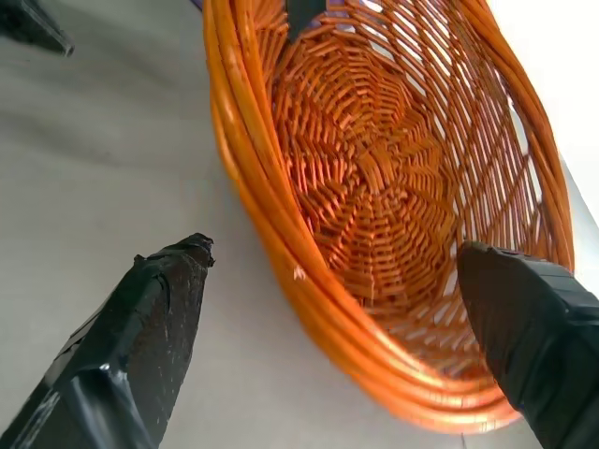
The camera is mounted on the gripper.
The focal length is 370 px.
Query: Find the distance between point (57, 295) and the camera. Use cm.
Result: 13.7cm from the camera.
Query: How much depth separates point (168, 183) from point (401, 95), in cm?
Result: 8.6cm farther.
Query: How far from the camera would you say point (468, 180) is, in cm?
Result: That's 25.1cm.
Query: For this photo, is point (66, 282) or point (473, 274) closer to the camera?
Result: Should be point (473, 274).
